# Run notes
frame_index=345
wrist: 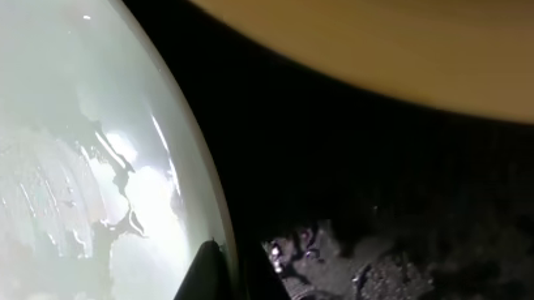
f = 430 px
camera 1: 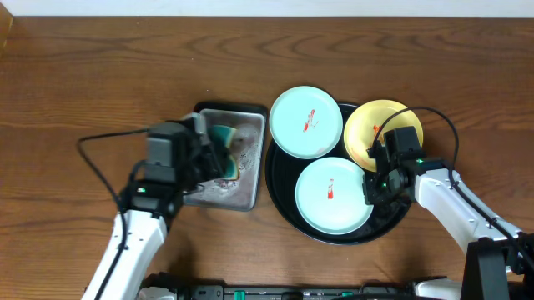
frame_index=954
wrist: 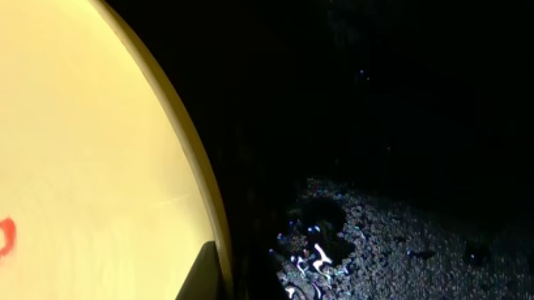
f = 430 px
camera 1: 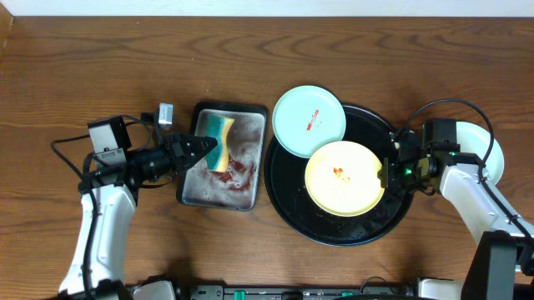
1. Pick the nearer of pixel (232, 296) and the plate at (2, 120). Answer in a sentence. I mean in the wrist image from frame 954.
Comparing how far pixel (232, 296) and the plate at (2, 120) are from the camera, the nearer is pixel (232, 296).
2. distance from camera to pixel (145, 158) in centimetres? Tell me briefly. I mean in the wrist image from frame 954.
The depth at pixel (145, 158) is 12 centimeters.
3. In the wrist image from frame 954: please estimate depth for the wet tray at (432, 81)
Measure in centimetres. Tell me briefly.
The depth of the wet tray at (432, 81) is 11 centimeters.
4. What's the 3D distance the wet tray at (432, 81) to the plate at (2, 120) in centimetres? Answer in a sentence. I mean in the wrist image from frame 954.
In the real scene, the wet tray at (432, 81) and the plate at (2, 120) are separated by 13 centimeters, point to point.
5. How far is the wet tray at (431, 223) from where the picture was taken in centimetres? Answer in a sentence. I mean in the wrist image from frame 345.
The estimated depth of the wet tray at (431, 223) from the camera is 10 centimeters.
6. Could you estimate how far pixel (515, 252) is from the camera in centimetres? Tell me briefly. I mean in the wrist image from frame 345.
In camera coordinates, pixel (515, 252) has a depth of 10 centimeters.
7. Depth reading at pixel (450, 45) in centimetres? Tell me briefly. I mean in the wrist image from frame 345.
Measured from the camera, pixel (450, 45) is 8 centimeters away.
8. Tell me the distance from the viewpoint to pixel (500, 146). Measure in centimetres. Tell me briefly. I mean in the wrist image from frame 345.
Pixel (500, 146) lies at roughly 9 centimeters from the camera.
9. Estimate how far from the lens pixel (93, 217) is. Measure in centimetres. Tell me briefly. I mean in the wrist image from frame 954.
The range from the camera to pixel (93, 217) is 13 centimeters.
